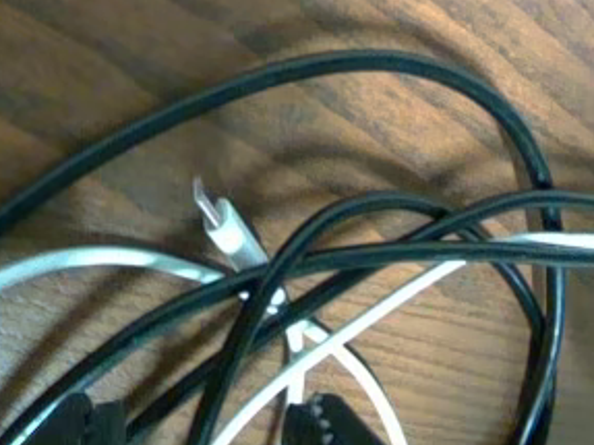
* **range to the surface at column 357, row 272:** 14.8 cm
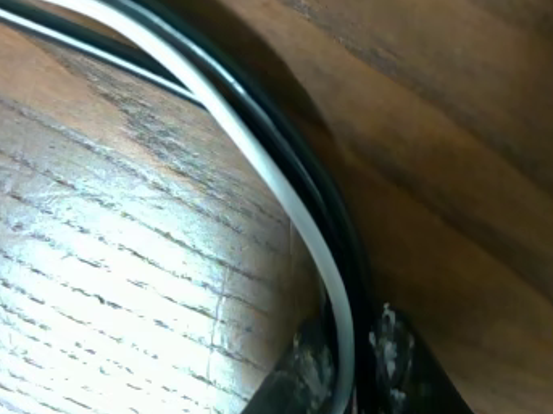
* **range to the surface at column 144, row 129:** 9.4 cm
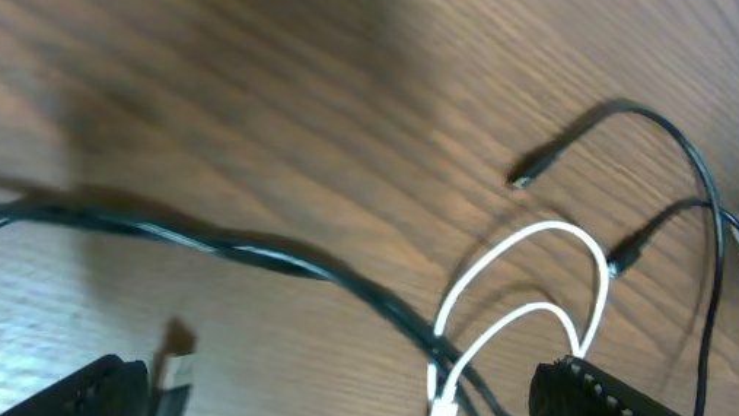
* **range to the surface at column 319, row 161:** 18.9 cm
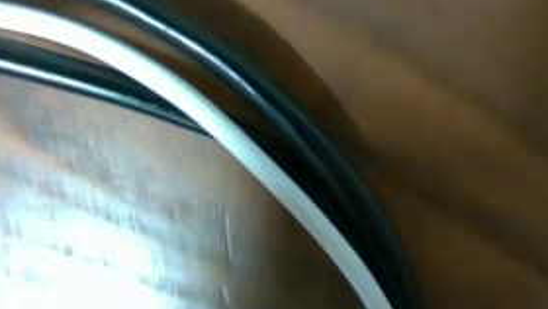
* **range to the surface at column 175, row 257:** 9.3 cm
